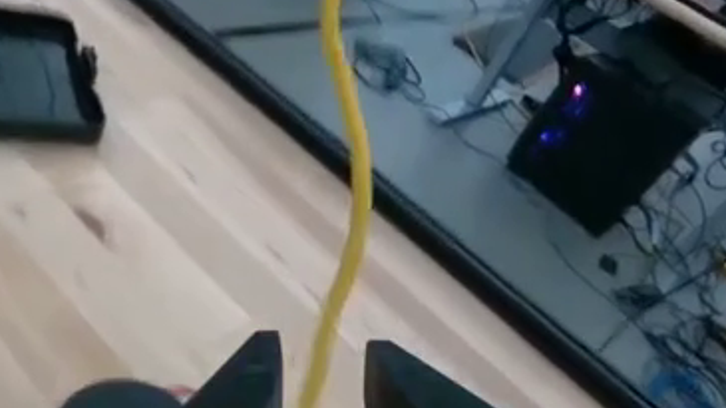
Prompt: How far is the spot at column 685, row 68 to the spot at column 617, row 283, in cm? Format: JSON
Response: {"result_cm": 78.7}

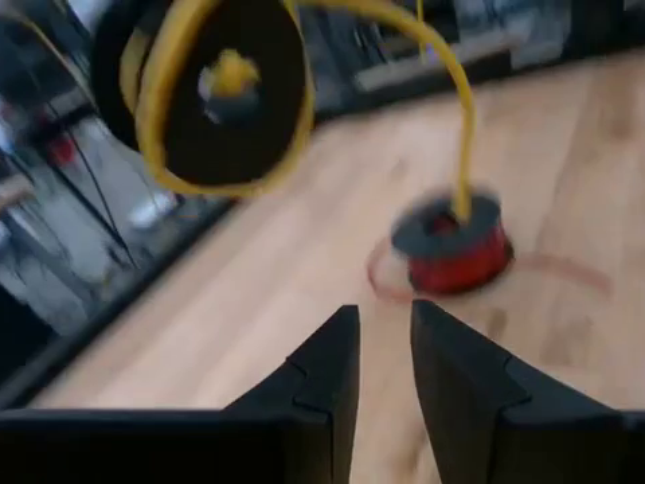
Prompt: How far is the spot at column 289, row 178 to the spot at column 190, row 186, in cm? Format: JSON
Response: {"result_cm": 41.0}

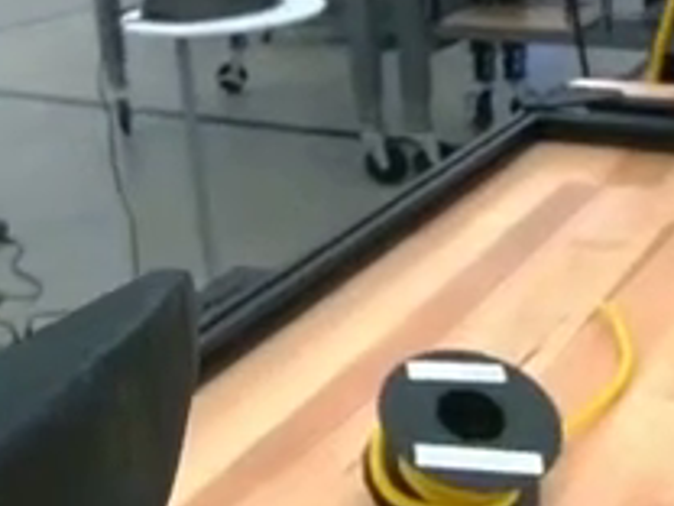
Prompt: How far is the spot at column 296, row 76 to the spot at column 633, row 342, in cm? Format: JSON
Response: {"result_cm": 373.5}

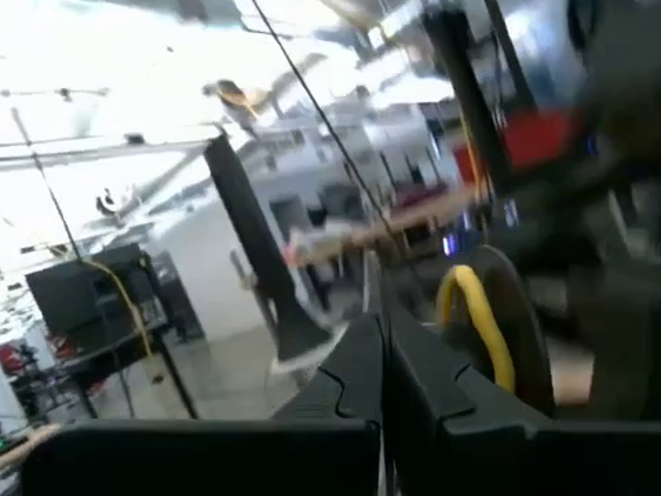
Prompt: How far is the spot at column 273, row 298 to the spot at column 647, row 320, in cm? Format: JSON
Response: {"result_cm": 179.6}

